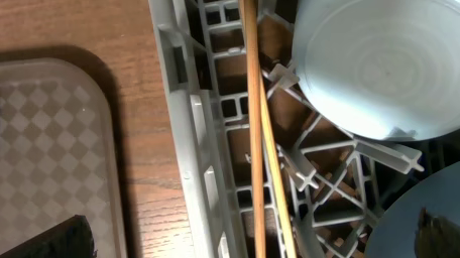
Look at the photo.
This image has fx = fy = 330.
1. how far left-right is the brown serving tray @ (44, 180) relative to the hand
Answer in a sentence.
To be in line with the brown serving tray @ (44, 180), the fingertips should slide 16.1 cm to the left.
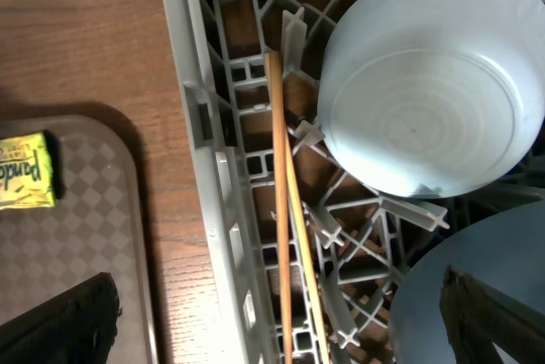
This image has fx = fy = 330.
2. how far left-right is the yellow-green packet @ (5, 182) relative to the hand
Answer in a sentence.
To be in line with the yellow-green packet @ (5, 182), the fingertips should slide 20.4 cm to the left.
